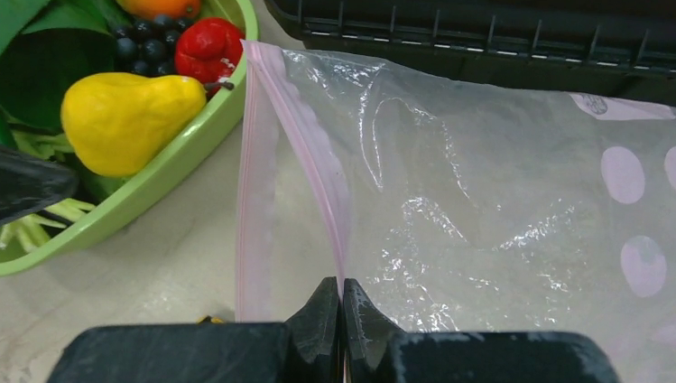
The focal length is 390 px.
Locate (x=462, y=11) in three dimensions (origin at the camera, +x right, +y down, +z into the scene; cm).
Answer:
(6.9, -10.0, 21.4)

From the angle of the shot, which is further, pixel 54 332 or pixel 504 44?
pixel 54 332

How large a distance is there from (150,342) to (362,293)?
0.294ft

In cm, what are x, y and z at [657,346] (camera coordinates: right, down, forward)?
(22.7, 11.0, 27.0)

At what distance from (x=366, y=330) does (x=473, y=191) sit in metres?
0.238

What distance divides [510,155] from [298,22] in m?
0.190

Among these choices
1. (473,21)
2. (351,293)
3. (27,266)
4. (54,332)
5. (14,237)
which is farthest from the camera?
(54,332)

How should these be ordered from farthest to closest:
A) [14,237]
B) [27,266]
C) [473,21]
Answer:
[14,237] → [27,266] → [473,21]

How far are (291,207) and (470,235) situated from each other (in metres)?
0.145

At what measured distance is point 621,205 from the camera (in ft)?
0.959

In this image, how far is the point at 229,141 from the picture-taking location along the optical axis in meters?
0.347

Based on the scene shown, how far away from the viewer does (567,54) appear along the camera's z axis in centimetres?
21.5

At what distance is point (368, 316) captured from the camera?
0.097 m

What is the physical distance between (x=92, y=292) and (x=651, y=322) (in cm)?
43.8

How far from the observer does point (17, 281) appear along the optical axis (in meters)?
0.344

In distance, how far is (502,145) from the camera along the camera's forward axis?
0.307 m

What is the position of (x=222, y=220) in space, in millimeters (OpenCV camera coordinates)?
(-98, 25, 334)

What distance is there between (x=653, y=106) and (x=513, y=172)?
11.9 cm

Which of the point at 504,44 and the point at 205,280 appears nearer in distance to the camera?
the point at 504,44

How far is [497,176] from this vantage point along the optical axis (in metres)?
0.303

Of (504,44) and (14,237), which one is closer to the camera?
(504,44)

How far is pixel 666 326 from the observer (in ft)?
0.895

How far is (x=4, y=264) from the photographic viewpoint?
26.1 cm
